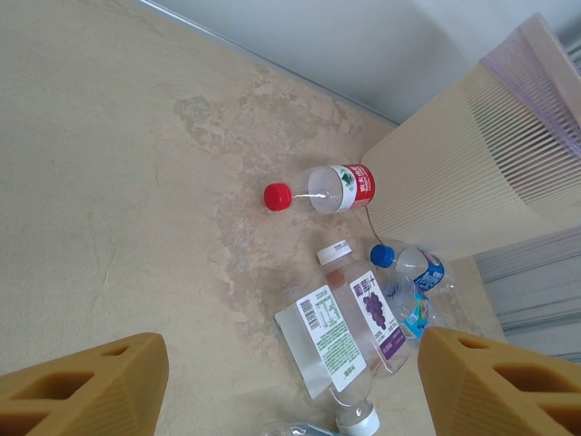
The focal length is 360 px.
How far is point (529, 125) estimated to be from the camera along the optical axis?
0.39 metres

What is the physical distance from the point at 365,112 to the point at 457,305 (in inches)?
16.48

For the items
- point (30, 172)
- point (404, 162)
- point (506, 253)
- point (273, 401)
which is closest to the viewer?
point (30, 172)

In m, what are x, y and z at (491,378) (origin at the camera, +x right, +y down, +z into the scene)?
(0.038, 0.030, 0.065)

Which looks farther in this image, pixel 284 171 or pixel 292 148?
pixel 292 148

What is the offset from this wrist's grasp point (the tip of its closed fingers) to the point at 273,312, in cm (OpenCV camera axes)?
(-1.5, 6.6, 27.5)

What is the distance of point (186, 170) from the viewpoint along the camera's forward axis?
1.232 feet

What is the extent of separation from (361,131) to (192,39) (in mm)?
347

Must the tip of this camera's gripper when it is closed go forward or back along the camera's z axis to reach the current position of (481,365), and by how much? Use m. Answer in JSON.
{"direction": "back", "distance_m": 0.025}

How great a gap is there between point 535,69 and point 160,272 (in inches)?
17.48

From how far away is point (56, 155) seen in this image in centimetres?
29.6

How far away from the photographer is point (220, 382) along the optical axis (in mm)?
303

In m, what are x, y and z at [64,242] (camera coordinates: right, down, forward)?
(-0.173, 0.020, 0.272)

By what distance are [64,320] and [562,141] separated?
19.22 inches

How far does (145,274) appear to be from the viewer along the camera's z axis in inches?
11.88

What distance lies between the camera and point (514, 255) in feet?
2.51

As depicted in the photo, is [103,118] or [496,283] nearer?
[103,118]

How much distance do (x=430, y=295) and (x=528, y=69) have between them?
0.33 m

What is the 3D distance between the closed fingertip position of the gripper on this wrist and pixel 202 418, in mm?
238

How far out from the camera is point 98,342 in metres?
0.26

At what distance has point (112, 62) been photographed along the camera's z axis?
373mm

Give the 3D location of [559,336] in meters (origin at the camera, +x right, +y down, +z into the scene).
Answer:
(0.536, 0.237, 0.688)

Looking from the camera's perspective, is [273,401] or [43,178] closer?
[43,178]

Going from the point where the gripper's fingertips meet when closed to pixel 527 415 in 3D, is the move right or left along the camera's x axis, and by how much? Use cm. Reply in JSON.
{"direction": "right", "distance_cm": 3.6}

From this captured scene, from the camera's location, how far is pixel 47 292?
0.827 ft

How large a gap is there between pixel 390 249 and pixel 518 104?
229 millimetres

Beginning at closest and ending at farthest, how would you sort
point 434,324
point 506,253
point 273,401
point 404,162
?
point 273,401
point 434,324
point 404,162
point 506,253
